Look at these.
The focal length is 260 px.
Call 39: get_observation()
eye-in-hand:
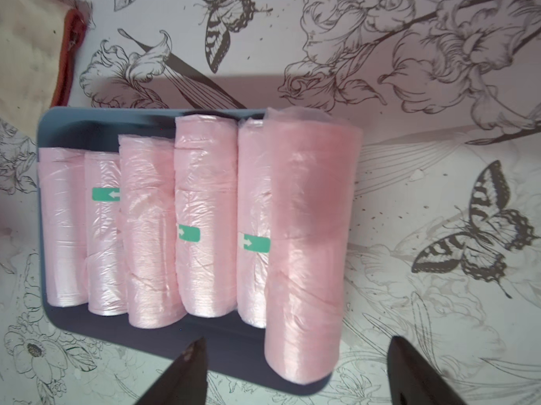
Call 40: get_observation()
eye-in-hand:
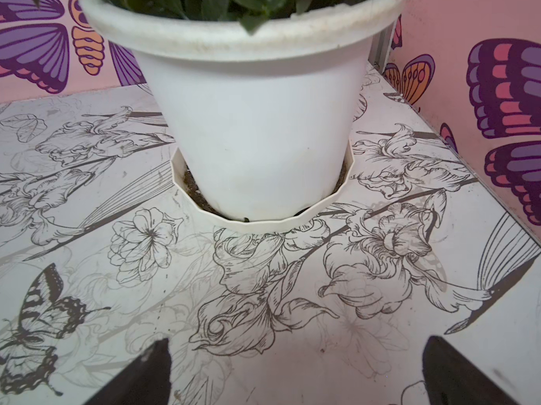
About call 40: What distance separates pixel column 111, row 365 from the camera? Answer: 16.6 cm
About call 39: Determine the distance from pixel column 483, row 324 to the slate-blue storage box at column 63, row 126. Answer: 37.8 cm
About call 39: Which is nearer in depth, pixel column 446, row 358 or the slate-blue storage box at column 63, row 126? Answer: Pixel column 446, row 358
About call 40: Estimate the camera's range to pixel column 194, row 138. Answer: 15.9 cm
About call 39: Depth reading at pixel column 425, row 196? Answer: 18.3 cm
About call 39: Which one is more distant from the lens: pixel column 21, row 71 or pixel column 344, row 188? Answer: Pixel column 21, row 71
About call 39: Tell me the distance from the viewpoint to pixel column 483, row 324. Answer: 17.4 cm
